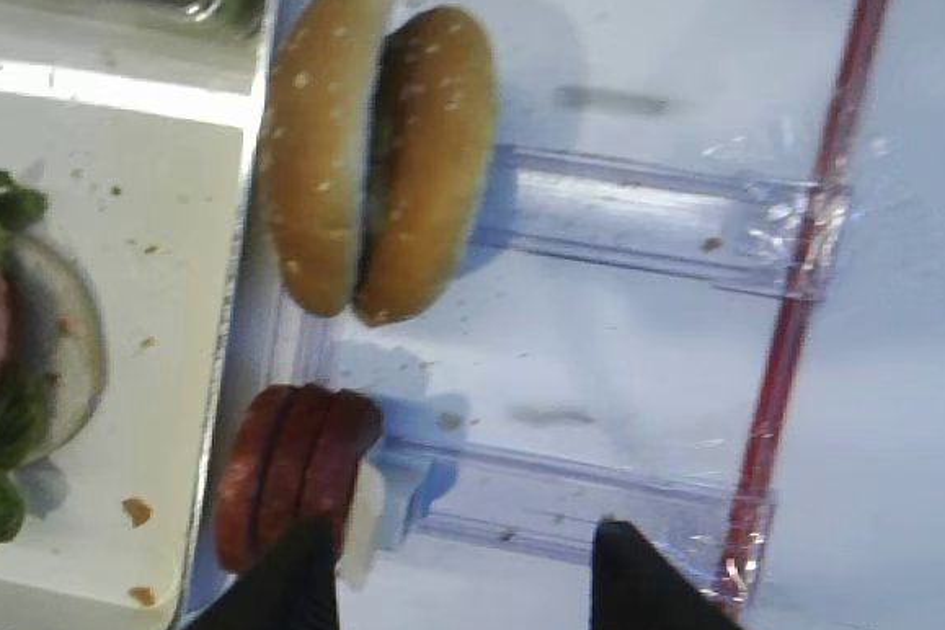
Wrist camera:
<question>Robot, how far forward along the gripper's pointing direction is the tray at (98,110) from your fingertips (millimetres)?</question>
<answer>203</answer>
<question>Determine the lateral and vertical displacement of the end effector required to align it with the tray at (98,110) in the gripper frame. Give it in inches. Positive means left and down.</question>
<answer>[5.2, -1.8]</answer>
